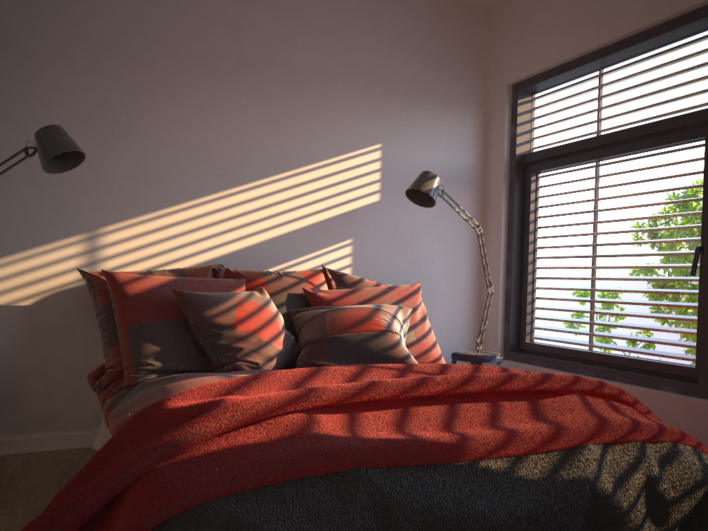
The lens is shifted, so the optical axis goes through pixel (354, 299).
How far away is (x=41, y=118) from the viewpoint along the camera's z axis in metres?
3.21

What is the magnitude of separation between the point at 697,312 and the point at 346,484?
240cm

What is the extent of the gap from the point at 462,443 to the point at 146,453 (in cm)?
87

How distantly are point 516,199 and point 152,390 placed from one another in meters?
2.86

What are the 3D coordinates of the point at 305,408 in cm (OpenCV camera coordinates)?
(-14, 31, 177)

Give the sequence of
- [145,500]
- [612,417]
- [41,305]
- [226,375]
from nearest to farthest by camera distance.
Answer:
[145,500]
[612,417]
[226,375]
[41,305]

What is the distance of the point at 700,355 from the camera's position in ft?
9.94

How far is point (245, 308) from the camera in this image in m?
2.97

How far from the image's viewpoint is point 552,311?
4108mm

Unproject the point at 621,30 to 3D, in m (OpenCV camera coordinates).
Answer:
(1.49, -1.50, 3.41)

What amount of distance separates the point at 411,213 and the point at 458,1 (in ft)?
5.03

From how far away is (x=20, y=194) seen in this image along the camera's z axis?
3.19 meters

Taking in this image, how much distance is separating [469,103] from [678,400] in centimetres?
245

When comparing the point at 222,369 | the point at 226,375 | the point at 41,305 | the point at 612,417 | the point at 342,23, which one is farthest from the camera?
the point at 342,23

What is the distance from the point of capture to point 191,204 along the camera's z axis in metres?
3.57

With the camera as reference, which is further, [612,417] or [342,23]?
[342,23]

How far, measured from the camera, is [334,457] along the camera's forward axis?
62.0 inches

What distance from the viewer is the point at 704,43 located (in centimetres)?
316

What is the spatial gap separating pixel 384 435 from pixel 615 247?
251cm

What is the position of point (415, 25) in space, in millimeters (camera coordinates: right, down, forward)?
(421, -1865, 4168)

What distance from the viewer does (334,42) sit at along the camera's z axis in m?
3.91

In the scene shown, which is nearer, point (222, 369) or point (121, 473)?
point (121, 473)

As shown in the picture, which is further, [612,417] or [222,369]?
[222,369]
